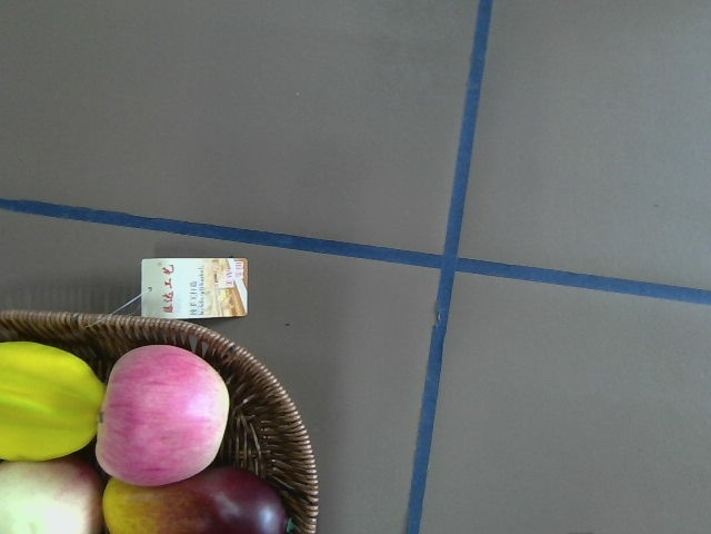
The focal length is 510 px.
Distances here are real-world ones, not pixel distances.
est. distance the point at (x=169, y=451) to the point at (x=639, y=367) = 32 cm.
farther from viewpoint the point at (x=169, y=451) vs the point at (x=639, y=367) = The point at (x=639, y=367).
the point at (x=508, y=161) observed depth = 37 cm.
